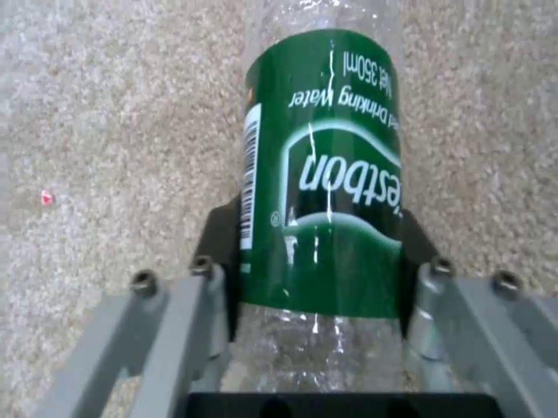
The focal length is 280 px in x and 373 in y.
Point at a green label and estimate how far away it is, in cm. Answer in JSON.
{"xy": [320, 216], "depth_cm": 8.6}
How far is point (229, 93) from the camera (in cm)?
16.6
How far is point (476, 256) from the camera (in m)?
0.13
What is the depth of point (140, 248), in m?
0.15
